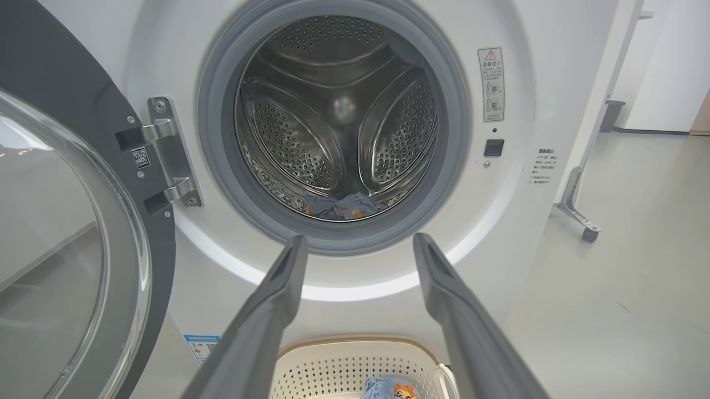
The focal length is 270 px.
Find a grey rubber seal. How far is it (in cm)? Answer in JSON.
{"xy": [366, 236], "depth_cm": 39.8}
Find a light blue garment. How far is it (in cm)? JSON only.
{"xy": [375, 383], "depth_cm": 50.4}
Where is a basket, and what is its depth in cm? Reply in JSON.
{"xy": [326, 364], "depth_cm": 49.0}
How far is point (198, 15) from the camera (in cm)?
26.1
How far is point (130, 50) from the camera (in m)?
0.260
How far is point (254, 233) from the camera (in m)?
0.387
